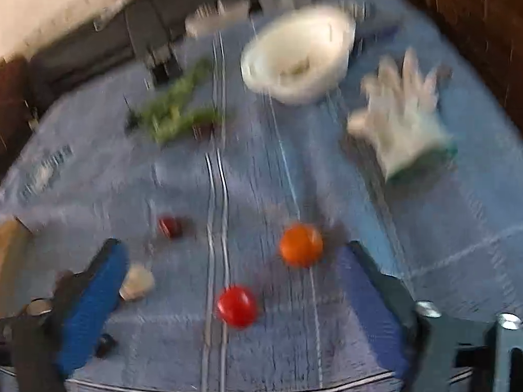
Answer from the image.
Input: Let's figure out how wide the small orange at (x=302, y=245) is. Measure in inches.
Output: 1.4 in.
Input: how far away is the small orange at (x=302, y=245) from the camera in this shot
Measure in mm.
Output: 228 mm.
